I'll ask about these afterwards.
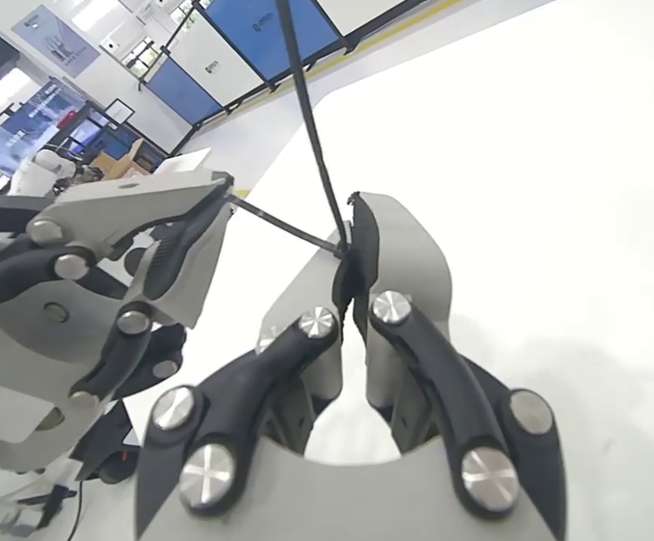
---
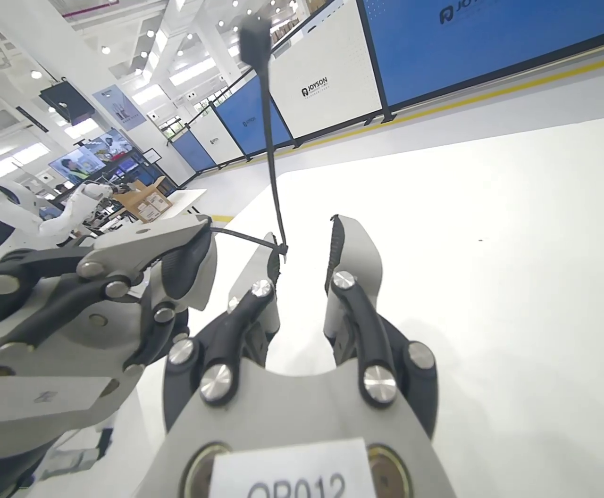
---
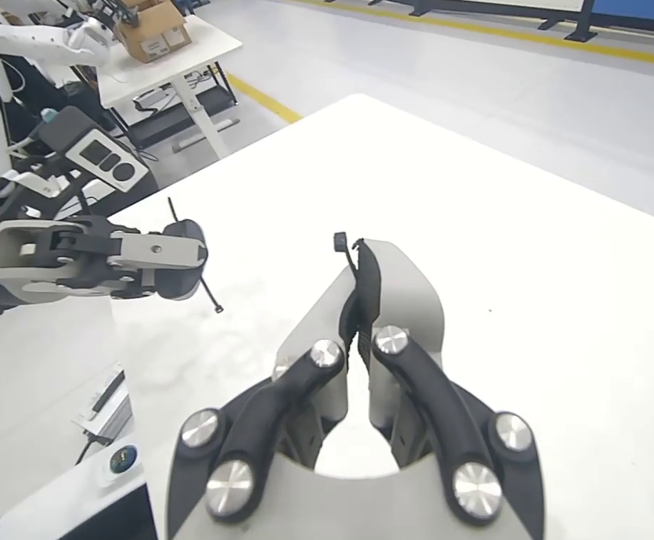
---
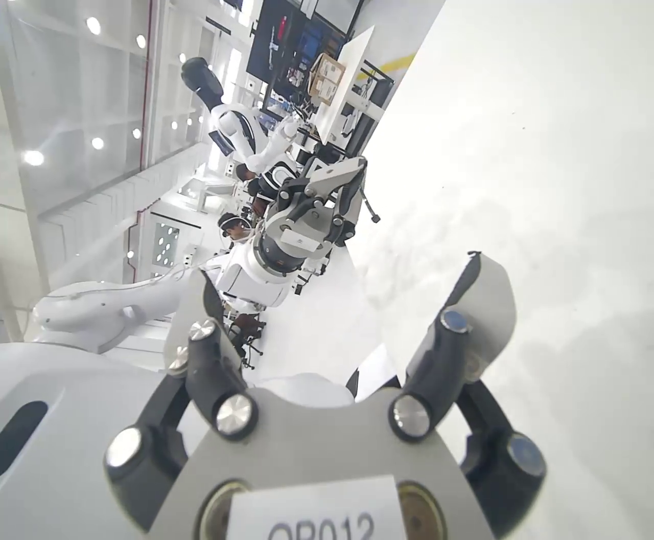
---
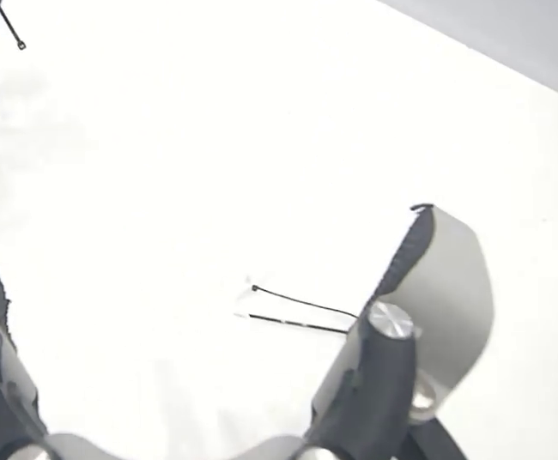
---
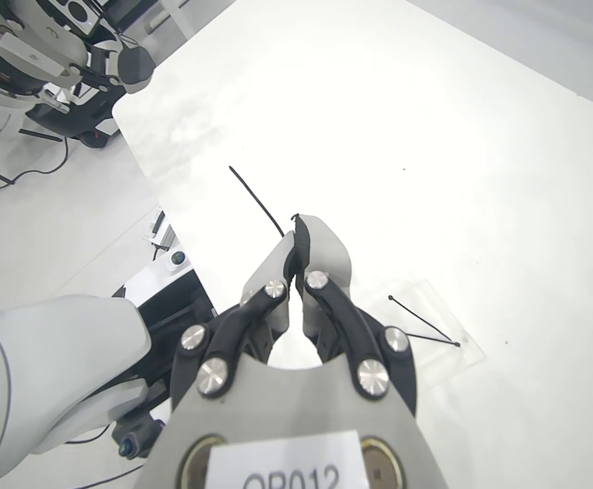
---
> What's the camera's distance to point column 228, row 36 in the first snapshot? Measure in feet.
11.0 ft
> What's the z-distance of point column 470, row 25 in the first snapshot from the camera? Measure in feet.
5.6 ft
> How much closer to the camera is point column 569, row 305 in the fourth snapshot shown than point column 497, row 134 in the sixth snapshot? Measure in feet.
0.4 ft
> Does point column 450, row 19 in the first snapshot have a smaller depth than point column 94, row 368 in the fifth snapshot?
no
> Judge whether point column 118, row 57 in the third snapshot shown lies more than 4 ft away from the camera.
yes
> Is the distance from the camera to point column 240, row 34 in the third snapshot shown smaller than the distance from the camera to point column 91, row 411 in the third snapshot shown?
no
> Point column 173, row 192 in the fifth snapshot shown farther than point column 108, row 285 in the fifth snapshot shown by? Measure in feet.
0.2 ft
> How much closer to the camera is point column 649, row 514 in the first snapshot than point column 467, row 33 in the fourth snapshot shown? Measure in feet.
0.7 ft
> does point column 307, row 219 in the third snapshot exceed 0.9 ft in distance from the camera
yes
